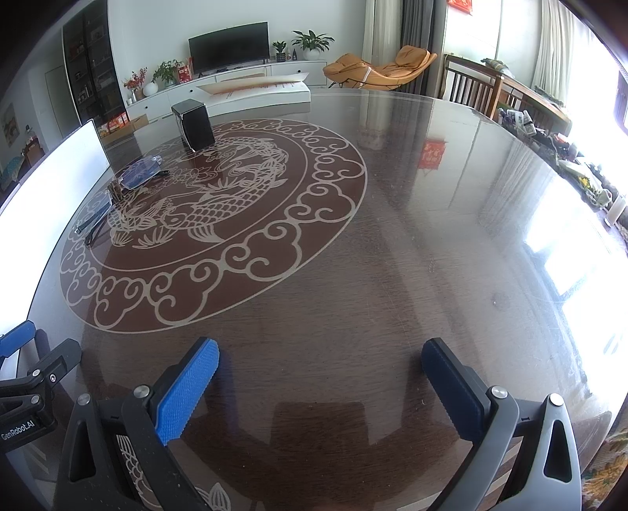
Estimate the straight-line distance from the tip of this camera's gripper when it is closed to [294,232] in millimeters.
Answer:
71

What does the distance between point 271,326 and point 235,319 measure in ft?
0.07

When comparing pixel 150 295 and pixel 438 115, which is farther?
pixel 438 115

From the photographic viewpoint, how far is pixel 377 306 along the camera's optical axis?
0.13 m

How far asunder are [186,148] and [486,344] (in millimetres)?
377

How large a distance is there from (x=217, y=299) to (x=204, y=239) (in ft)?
0.17

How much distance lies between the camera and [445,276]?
0.14 m

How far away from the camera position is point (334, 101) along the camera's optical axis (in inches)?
14.40

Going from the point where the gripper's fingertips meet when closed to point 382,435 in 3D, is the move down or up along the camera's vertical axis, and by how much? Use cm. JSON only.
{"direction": "down", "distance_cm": 3.9}

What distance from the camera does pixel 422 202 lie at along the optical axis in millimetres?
183

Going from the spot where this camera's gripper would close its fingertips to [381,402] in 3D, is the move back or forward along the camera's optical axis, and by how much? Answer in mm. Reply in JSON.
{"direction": "back", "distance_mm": 31}

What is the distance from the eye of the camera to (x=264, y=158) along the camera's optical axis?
0.23 metres

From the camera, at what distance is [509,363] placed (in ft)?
0.34

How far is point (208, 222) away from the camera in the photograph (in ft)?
0.56

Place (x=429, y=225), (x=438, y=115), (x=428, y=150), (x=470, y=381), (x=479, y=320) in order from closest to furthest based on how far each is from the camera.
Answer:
(x=470, y=381) < (x=479, y=320) < (x=429, y=225) < (x=428, y=150) < (x=438, y=115)

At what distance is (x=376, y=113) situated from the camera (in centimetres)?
32.4

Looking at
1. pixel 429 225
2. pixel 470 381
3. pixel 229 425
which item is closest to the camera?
pixel 470 381

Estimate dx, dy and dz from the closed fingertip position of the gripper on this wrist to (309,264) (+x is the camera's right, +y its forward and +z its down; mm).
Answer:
(-6, 16, -40)

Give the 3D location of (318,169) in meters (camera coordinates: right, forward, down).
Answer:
(0.000, 0.209, -0.093)

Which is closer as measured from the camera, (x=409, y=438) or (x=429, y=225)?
(x=409, y=438)

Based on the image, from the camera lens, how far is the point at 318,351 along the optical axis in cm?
11.5

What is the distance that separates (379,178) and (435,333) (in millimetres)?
144

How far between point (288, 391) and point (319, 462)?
3.8 centimetres

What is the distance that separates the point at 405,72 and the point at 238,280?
7.261 ft

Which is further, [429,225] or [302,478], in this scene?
[429,225]

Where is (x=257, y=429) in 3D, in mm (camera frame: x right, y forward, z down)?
(-28, 91, 73)

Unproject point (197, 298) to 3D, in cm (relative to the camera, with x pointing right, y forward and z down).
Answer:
(-7.2, 13.2, 1.7)
